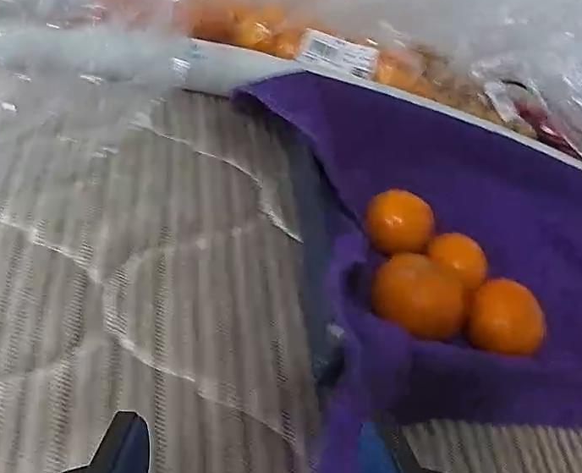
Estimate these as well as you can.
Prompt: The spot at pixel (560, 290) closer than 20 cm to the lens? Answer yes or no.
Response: No.

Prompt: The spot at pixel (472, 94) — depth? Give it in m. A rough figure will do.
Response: Approximately 0.42 m.

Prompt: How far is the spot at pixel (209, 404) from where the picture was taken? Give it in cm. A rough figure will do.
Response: Around 18 cm.

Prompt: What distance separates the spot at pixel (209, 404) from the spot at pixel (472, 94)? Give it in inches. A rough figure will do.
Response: Roughly 14 in.

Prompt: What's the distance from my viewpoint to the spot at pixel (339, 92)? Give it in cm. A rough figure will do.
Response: Roughly 32 cm.

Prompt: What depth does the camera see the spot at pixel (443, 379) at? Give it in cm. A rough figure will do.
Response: Approximately 18 cm.

